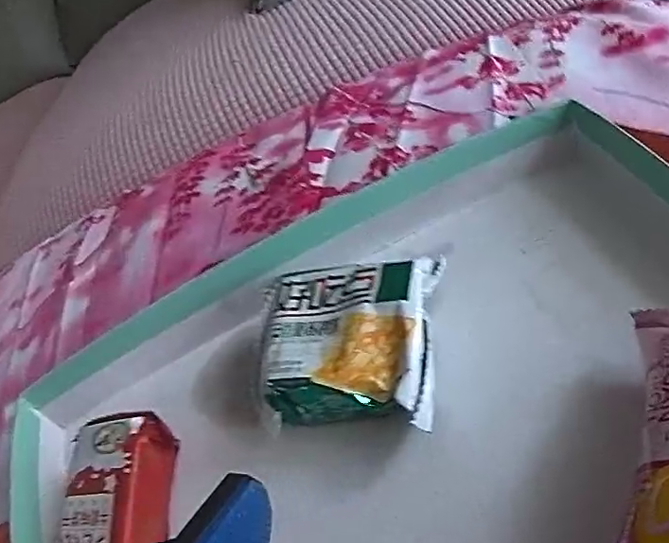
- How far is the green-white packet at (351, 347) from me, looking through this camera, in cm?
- 18.3 cm
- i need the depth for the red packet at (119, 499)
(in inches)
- 7.2 in
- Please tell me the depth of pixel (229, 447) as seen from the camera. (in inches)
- 8.2 in
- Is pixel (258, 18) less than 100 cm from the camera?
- Yes
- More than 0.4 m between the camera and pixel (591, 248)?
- No
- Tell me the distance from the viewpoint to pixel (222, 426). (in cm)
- 21.6 cm
